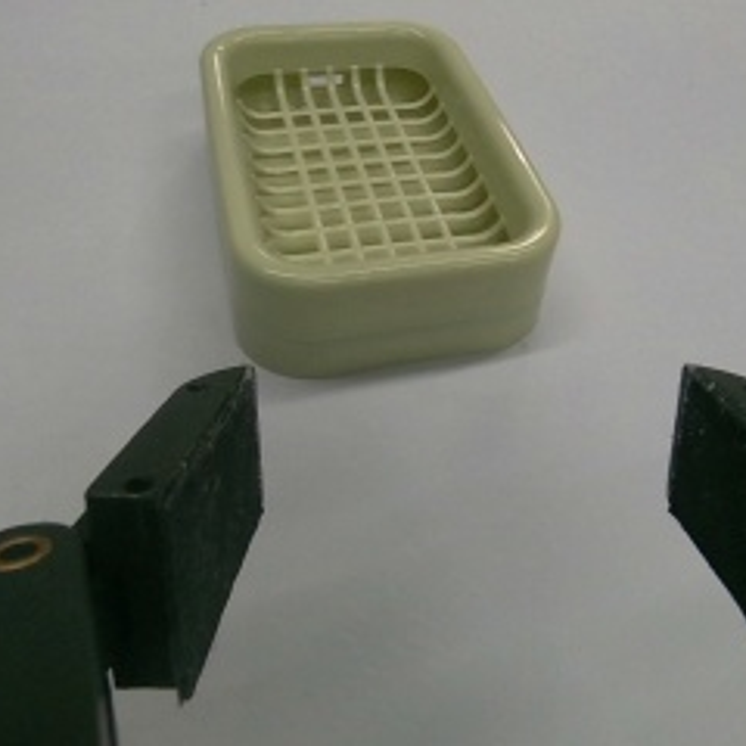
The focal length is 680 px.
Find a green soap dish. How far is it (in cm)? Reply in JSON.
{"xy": [393, 219], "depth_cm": 19.9}
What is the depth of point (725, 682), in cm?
13.6
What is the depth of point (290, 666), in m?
0.132
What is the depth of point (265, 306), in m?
0.159
